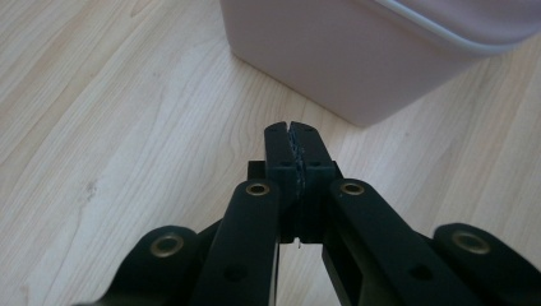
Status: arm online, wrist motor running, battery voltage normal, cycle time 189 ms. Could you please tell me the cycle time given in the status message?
189 ms
The pink box at pixel 356,58 is it farther from camera than pixel 147,245?
yes
Which is closer to the camera if you compare pixel 135,256 and pixel 470,60?
pixel 135,256
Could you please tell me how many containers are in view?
There is one container in view.
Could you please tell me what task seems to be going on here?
Possibly reaching toward a container
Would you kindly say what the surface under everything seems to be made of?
It seems to be made of wood or a wood-look laminate.
What distance separates pixel 195,214 from the camera?
21 cm
